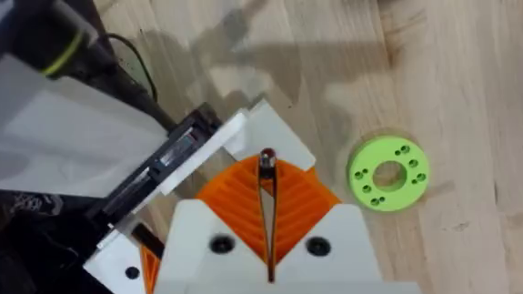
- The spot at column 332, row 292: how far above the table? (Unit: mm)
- It's 306 mm up.
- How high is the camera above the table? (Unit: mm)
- The camera is at 380 mm.
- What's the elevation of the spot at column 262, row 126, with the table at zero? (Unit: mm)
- It's 173 mm up.
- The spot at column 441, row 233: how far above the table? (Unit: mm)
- It's 0 mm up.
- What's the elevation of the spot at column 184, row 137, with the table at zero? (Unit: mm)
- Its height is 190 mm.
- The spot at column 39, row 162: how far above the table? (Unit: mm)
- Its height is 248 mm.
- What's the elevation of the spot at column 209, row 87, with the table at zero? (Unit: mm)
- Its height is 0 mm.
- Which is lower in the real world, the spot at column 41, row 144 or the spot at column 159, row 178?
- It's the spot at column 159, row 178.
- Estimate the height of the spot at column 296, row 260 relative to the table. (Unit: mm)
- It's 288 mm up.
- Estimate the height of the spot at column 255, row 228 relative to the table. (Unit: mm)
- It's 271 mm up.
